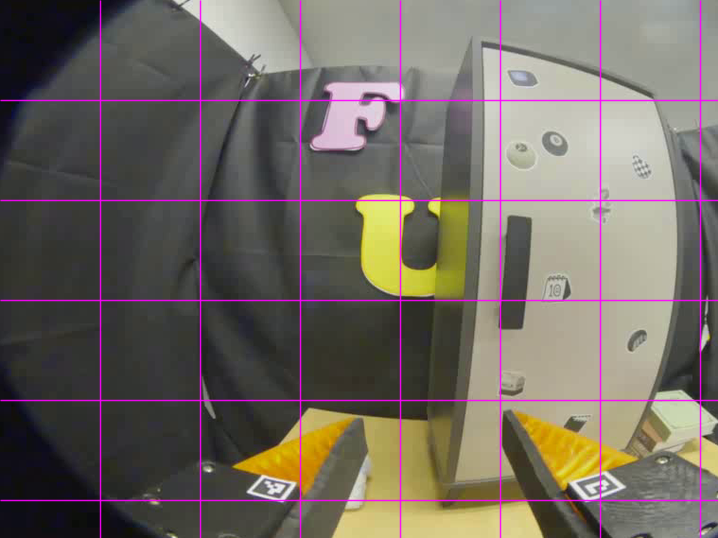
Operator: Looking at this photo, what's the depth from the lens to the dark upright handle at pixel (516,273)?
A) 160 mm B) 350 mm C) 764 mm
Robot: B) 350 mm
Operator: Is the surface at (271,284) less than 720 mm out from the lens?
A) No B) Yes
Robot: A) No
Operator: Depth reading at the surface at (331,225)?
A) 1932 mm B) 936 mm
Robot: B) 936 mm
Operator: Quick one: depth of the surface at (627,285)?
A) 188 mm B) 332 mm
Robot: B) 332 mm
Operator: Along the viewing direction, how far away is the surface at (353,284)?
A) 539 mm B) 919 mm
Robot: B) 919 mm
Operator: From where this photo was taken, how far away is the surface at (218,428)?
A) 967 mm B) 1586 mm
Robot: A) 967 mm
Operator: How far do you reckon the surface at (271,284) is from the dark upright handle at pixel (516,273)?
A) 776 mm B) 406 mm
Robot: A) 776 mm
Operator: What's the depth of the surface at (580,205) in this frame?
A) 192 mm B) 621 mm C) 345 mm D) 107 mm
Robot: C) 345 mm
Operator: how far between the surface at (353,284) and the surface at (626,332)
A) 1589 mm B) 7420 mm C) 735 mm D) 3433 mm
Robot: C) 735 mm
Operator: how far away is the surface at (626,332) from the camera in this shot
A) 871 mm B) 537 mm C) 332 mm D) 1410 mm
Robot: C) 332 mm
